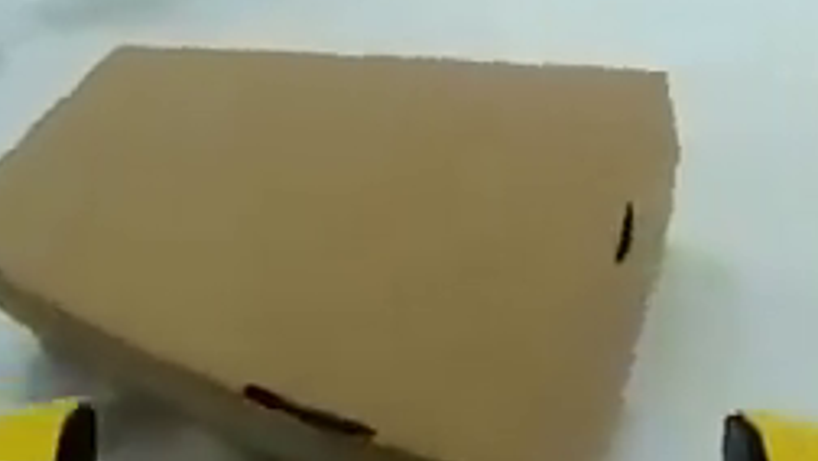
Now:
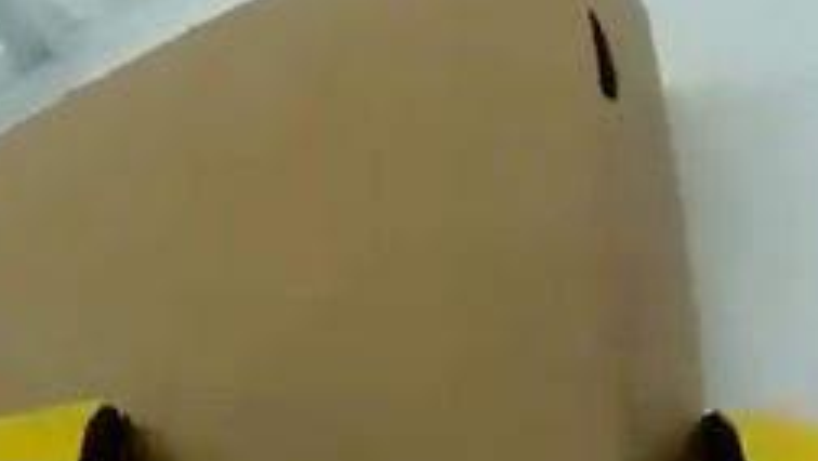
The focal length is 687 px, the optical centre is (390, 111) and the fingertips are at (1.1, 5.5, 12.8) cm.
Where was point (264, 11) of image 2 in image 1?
[374, 70]
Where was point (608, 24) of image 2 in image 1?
[640, 211]
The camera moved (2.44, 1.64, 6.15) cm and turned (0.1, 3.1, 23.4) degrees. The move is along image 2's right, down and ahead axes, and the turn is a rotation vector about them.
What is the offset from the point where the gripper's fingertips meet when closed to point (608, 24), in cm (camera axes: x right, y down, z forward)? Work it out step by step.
In image 1: (640, 211)
Lens distortion: small
Corrected for the turn = (640, 211) rotated by (-0.1, -3.1, -23.4) degrees = (619, 112)
Shift in y = 112 - 24 = 88 px
Pixels from centre = 112 - 111 = 1 px
Depth = (focal length * move down - pixels from centre * move ahead) / shift = (687 * 1.64 - 1 * 6.15) / 88 = (1126.68 - 6.15) / 88 = 1120.53 / 88 = 12.7 cm
Right of the camera: about 4.2 cm
Down from the camera: about -1.7 cm
Offset = (right, down, depth) - fingertips = (4.2, -1.7, 12.7) - (1.1, 5.5, 12.8) = (3.1, -7.2, -0.1) cm
Between the fingers? no
